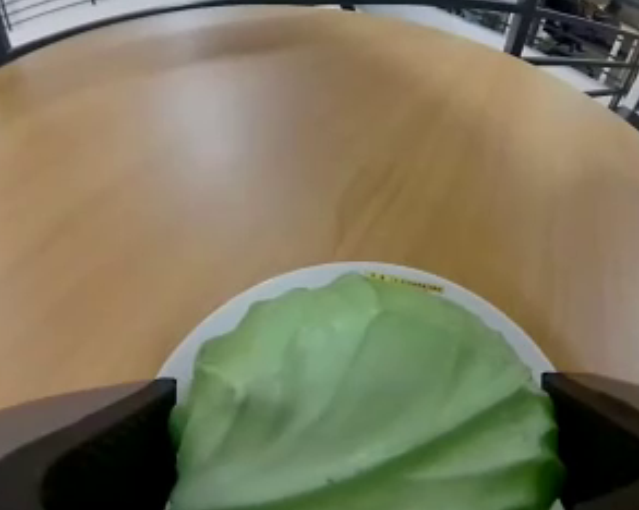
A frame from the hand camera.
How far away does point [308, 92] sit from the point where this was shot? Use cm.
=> 24.9 centimeters
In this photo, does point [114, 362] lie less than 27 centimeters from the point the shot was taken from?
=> yes
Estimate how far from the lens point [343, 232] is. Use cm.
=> 15.8 centimeters
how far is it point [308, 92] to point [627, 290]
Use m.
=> 0.262 meters
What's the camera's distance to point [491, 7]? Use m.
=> 0.689 meters
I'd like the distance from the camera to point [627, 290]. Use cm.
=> 13.1 centimeters
